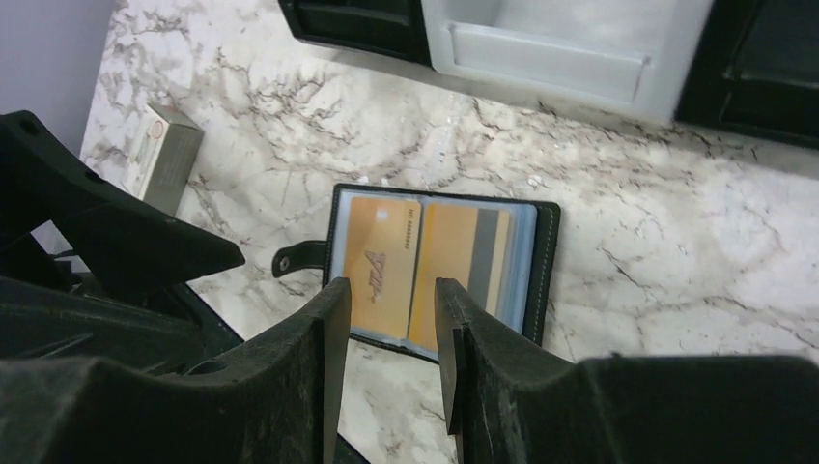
Looking at this picture, how long is the gold credit card at (384, 219) (mm)? Answer in JSON.
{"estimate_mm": 85}

What is the direct line distance between the gold credit card at (384, 219) and the card holder at (308, 255) (mm)? Answer in JSON.
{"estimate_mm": 73}

